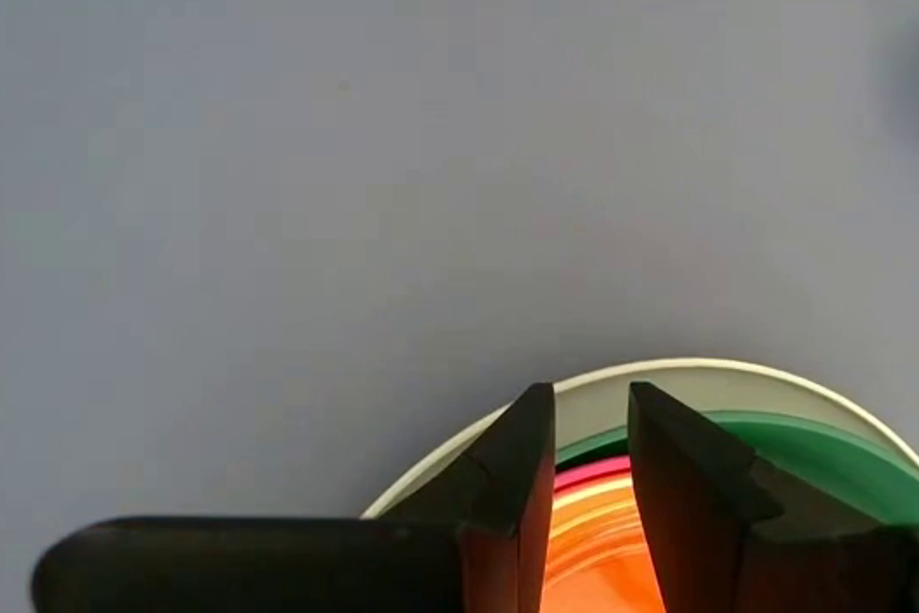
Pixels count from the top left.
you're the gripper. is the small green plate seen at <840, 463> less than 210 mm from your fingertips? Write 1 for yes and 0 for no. 1
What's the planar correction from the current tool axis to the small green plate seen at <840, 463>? right by 85 mm / down by 50 mm
